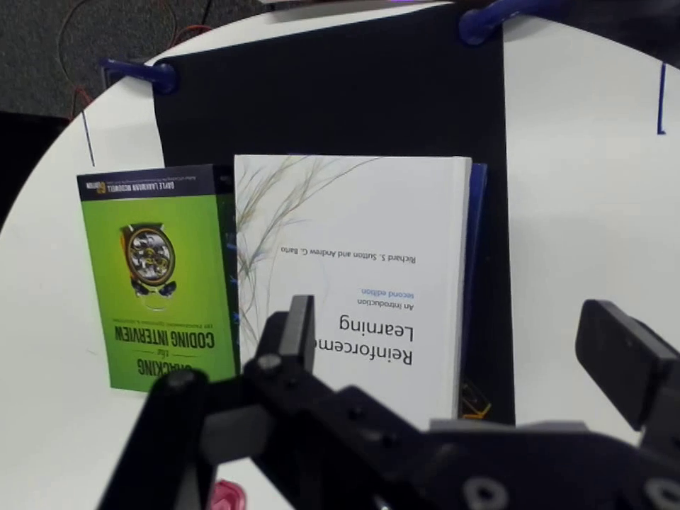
Input: What's the 3D distance the green book near x=162, y=297 to the black mat near x=329, y=100? Report lengths in centimetres. Roughly is fine.
Output: I get 28 centimetres.
Input: Please determine how far apart pixel x=478, y=230 and pixel x=77, y=30 are. Report lengths in centimetres. Roughly is fine.
Output: Roughly 151 centimetres.
Input: Which is closer to where the photo was taken from, pixel x=478, y=230 or the green book near x=162, y=297?
Output: That would be pixel x=478, y=230.
Input: Need the farther of pixel x=227, y=77 and pixel x=329, y=322 from the camera.
Output: I think pixel x=227, y=77.
Input: Is the distance from the camera to pixel x=77, y=30 greater than the distance to the black mat near x=329, y=100?
Output: Yes.
